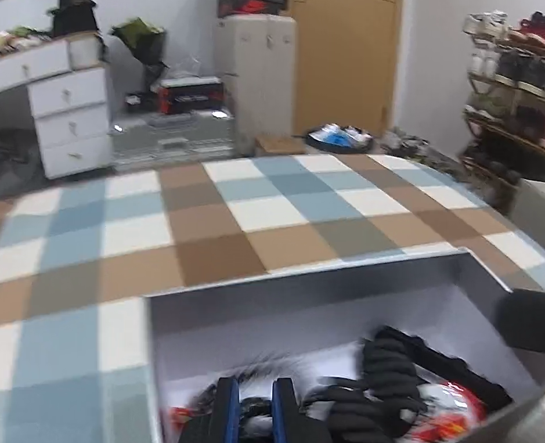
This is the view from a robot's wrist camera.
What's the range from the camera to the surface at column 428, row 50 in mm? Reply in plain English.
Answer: Measured from the camera, the surface at column 428, row 50 is 1907 millimeters away.
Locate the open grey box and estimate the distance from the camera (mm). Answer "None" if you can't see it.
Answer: column 312, row 283, 167 millimeters
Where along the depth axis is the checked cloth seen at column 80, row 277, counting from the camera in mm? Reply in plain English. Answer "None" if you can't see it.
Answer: The checked cloth seen at column 80, row 277 has a depth from the camera of 251 millimeters.
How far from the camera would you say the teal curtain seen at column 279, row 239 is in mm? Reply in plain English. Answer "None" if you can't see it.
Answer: None
